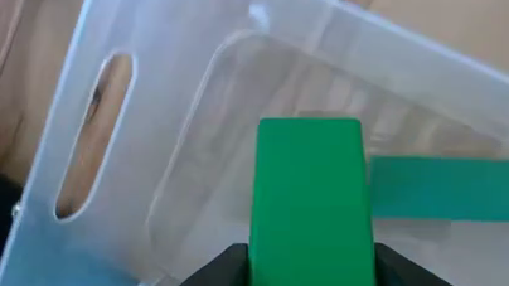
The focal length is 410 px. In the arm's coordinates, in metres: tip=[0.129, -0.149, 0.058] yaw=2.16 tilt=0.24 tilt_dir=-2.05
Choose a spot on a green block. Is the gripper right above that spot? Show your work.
Green block: pixel (310, 233)
Going straight down, the gripper lands at: (310, 265)
Offset right in the image ≈ 0.000 m
Offset up in the image ≈ 0.011 m
Image right, in the arm's axes = (cos(yaw), sin(yaw)) = (cos(2.16), sin(2.16)) = (-0.556, 0.831)
Image up, in the arm's axes = (-sin(yaw), cos(yaw)) = (-0.831, -0.556)
Move = offset right * image right + offset up * image up = 0.000 * (-0.556, 0.831) + 0.011 * (-0.831, -0.556) = (-0.009, -0.006) m
Target = tip + move = (0.129, -0.149) + (-0.009, -0.006) = (0.120, -0.155) m
Distance to move = sqrt((-0.009)^2 + (-0.006)^2) = 0.011 m
Lined up (within 0.02 m)? 0.011 < 0.02, so yes
